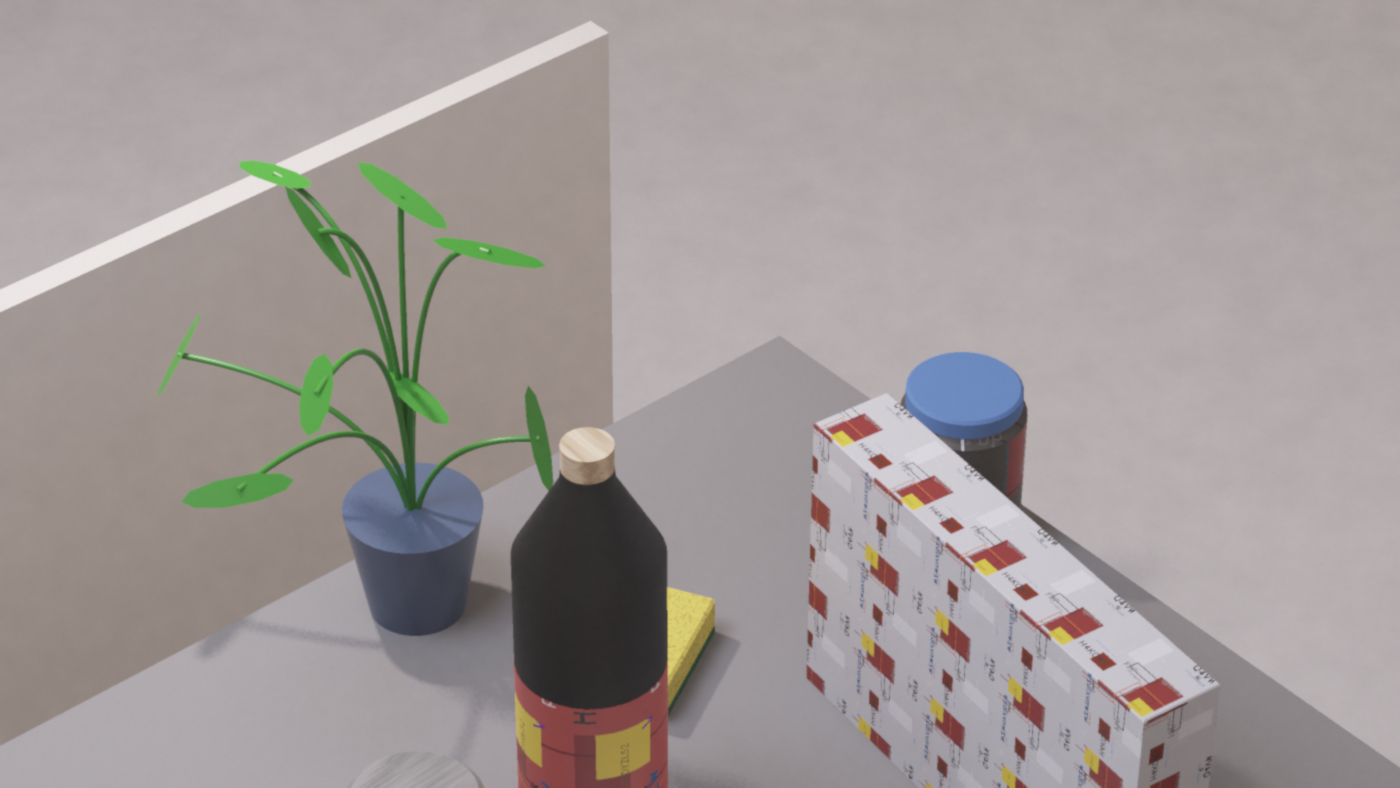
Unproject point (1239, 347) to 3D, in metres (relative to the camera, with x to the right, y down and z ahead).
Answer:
(0.523, -0.045, 3.751)

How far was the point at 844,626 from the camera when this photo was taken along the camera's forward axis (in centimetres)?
235.7

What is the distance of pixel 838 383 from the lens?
8.734ft

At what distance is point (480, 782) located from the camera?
2.31 metres

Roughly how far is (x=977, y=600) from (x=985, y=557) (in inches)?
0.99

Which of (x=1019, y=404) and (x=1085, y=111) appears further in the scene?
(x=1085, y=111)

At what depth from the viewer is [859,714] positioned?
238.1 cm

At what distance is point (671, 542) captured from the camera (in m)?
2.53

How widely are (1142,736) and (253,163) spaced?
2.165 feet

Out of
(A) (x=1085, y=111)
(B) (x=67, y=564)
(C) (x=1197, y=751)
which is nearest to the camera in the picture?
(C) (x=1197, y=751)

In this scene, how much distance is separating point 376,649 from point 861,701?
0.31 metres

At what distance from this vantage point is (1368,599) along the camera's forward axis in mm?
3462

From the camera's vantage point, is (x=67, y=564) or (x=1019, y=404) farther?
(x=67, y=564)

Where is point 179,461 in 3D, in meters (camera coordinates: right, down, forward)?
(-0.357, 0.046, 2.655)

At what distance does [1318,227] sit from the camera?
3908 mm

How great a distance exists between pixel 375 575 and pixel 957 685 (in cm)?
39.3

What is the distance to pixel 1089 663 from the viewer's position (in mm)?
2133
